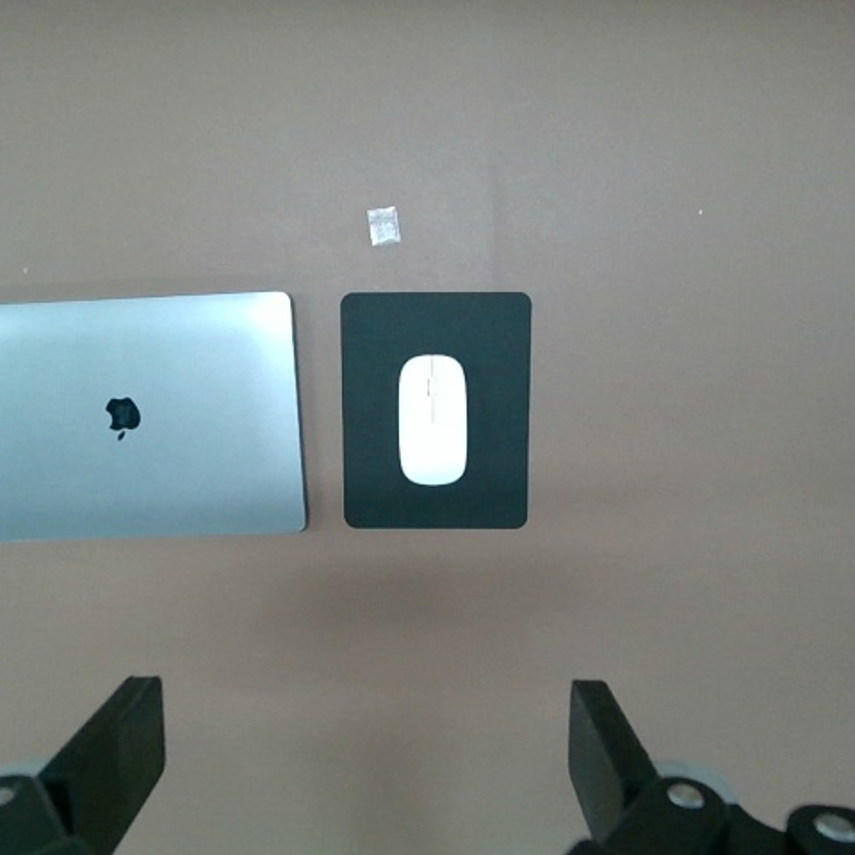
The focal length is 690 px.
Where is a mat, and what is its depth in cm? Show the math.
Pixel: (435, 490)
Endpoints: (435, 293), (435, 528)
Size in pixels = 528 - 293 = 235 px
Physical size: about 20.7 cm
Distance from the camera = focal length * physical size / size in pixels = 690 * 20.7 / 235 = 60.8 cm
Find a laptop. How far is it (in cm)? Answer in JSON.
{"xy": [129, 415], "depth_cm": 60.5}
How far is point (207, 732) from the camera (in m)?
0.659
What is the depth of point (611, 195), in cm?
57.5
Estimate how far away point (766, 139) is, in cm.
56.4
